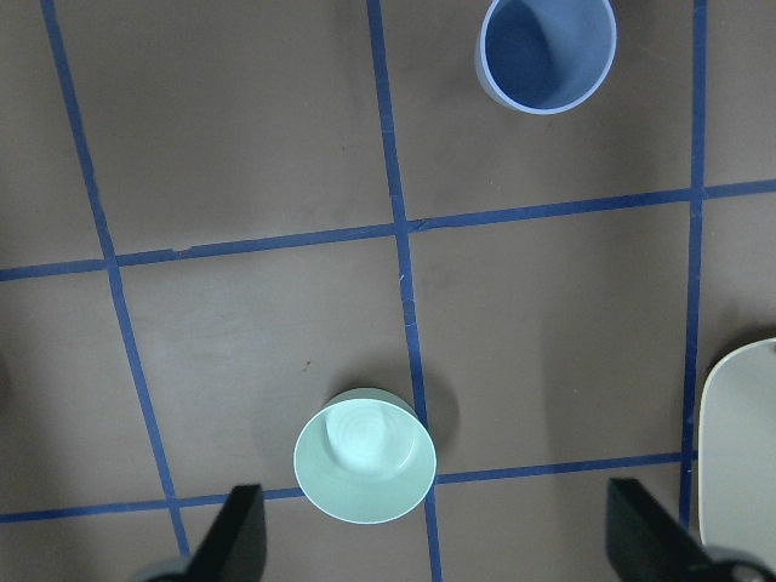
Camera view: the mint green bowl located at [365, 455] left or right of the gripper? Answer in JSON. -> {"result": "left"}
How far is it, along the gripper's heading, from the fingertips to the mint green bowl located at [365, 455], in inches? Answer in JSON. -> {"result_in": 13.4}
